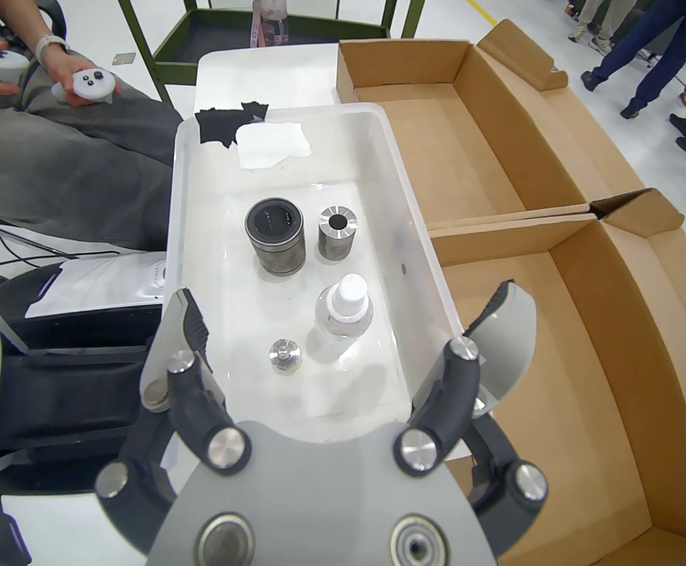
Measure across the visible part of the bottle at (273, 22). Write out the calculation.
Physical size ~ 7.4 cm
Opposite edges: (261, 23), (288, 21)
Size in pixels = sqrt((288 - 261)**2 + (23 - 21)**2) = 27 px
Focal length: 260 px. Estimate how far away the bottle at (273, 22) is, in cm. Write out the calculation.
Distance from the camera = focal length * physical size / size in pixels = 260 * 7.4 / 27 = 71.3 cm
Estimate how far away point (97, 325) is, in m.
0.500
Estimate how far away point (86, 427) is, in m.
0.446
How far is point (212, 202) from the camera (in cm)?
31.2
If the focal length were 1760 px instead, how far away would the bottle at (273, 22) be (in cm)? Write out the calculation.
Distance from the camera = focal length * physical size / size in pixels = 1760 * 7.4 / 27 = 482.4 cm
